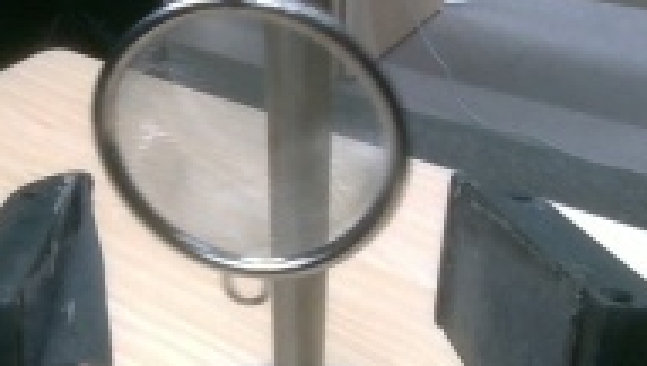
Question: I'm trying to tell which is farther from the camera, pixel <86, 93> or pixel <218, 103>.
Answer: pixel <86, 93>

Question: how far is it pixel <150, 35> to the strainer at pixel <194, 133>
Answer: 1.0 inches

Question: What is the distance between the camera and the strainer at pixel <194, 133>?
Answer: 6.3 inches

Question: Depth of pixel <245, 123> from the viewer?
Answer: 6.4 inches

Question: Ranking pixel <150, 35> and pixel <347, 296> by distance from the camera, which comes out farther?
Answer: pixel <347, 296>

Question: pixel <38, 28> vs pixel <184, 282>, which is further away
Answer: pixel <38, 28>

